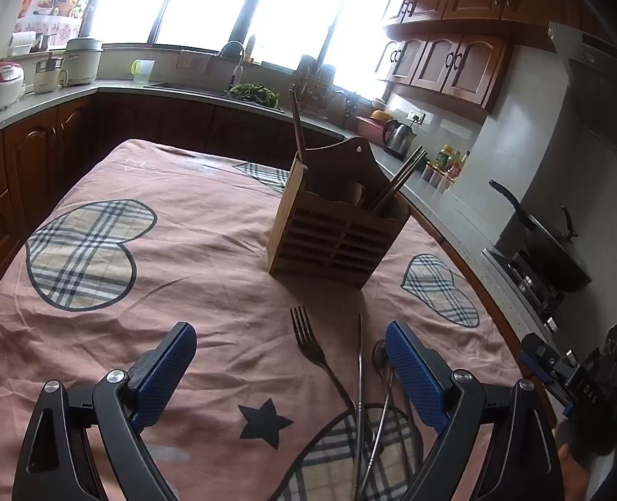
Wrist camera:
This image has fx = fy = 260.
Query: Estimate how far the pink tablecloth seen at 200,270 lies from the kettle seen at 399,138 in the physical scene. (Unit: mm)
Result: 1523 mm
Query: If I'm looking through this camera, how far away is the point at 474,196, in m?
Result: 0.883 m
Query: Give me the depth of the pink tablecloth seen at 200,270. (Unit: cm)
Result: 27.3 cm
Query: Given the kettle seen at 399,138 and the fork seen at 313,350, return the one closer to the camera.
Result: The fork
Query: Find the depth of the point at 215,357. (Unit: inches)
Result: 7.9 in
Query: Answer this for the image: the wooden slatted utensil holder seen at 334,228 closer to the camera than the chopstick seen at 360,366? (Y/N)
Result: N
